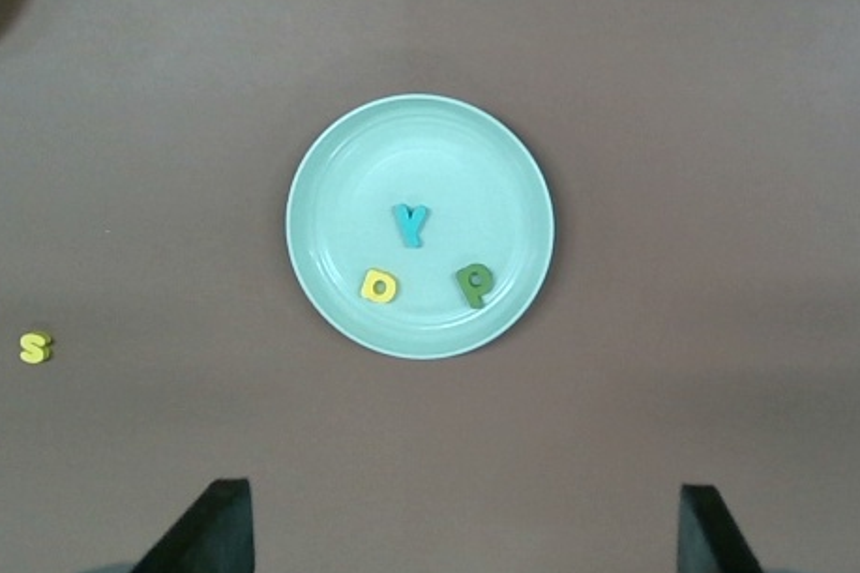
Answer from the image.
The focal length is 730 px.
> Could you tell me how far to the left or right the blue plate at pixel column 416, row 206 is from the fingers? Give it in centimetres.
6.4 to the left
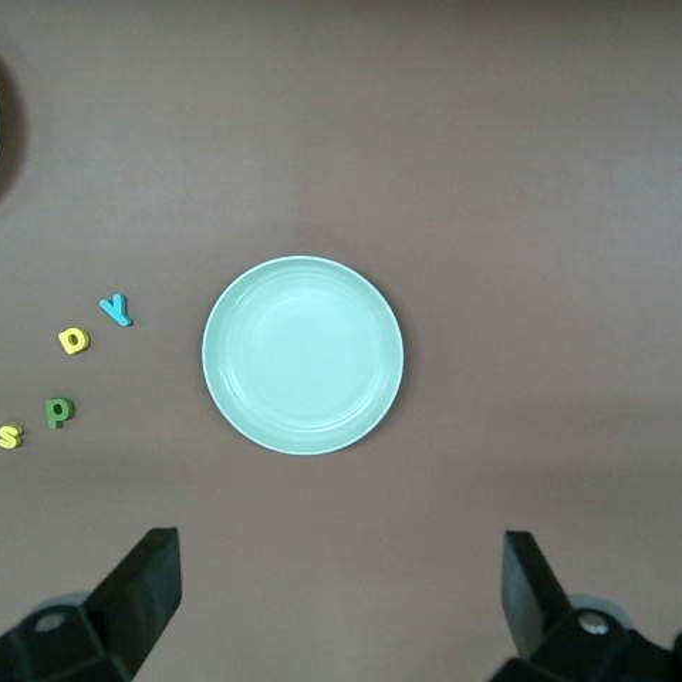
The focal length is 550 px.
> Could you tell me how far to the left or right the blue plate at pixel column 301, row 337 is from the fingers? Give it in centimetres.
6.8 to the left
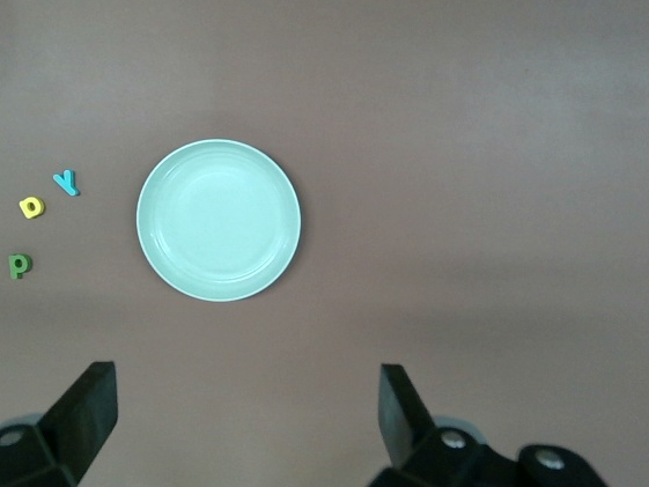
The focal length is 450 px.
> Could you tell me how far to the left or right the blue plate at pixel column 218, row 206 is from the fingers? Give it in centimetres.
6.5 to the left
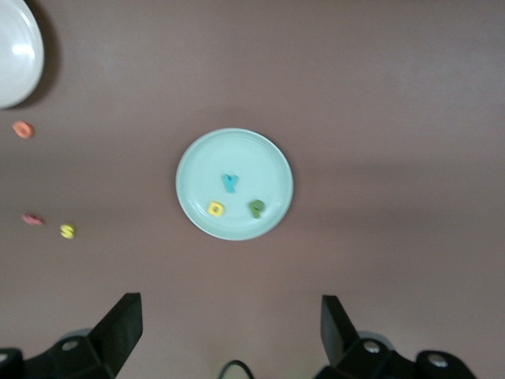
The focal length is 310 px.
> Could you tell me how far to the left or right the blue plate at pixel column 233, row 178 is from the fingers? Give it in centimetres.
2.2 to the left
